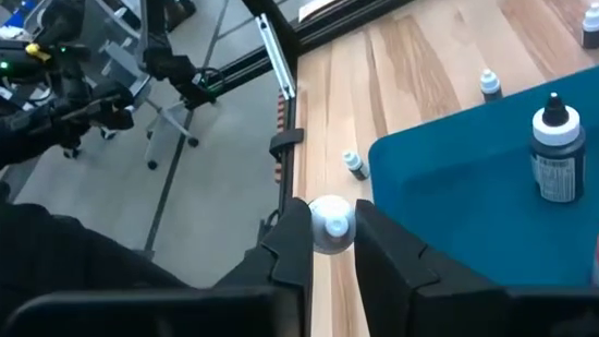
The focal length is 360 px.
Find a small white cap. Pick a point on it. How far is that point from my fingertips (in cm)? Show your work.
Where the fingertips would meet: at (331, 214), depth ≈ 10.9 cm
Small white cap: at (595, 15), depth ≈ 34.6 cm
Forward = object depth − fingertip depth = 34.6 − 10.9 = 23.7 cm
Right of the fingertips ≈ 28.3 cm
Down from the fingertips ≈ -15.4 cm
Straight-line distance = √(forward² + right² + down²) = √(23.7² + 28.3² + (-15.4)²) = 40.0 cm
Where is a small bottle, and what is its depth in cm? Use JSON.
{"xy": [559, 141], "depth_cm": 24.7}
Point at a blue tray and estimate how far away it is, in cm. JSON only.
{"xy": [452, 179], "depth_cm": 36.8}
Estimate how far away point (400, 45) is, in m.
0.536
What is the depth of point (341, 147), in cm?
48.0
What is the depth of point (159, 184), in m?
2.359
